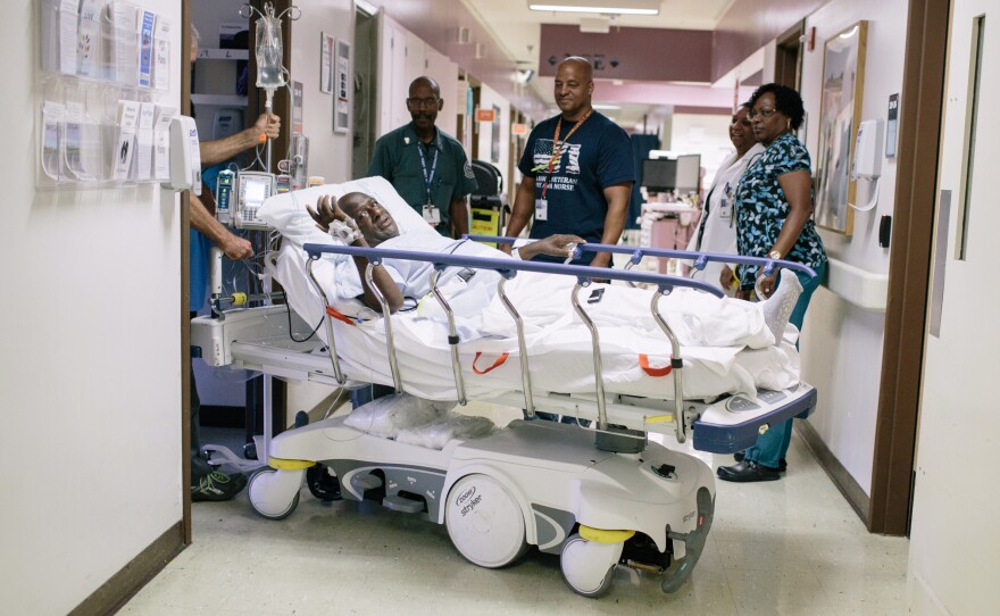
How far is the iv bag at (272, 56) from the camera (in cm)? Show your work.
Opposite edges: (269, 13), (270, 90)
Real size ≈ 29.0 cm
Size in the image = √((270 − 269)² + (90 − 13)²) = 77 px
Focal length ≈ 1020 px
Depth = focal length × real size ÷ size in the image = 1020 × 29.0 ÷ 77 = 384.2 cm
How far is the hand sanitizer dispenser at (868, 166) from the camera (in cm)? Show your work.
Opposite edges: (872, 119), (863, 212)
Real size ≈ 35.5 cm
Size in the image = √((872 − 863)² + (212 − 119)²) = 93 px
Depth = focal length × real size ÷ size in the image = 1020 × 35.5 ÷ 93 = 389.4 cm
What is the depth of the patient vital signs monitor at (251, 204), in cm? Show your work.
Opposite edges: (254, 171), (254, 229)
Real size ≈ 20.4 cm
Size in the image = 229 − 171 = 58 px
Depth = focal length × real size ÷ size in the image = 1020 × 20.4 ÷ 58 = 358.8 cm
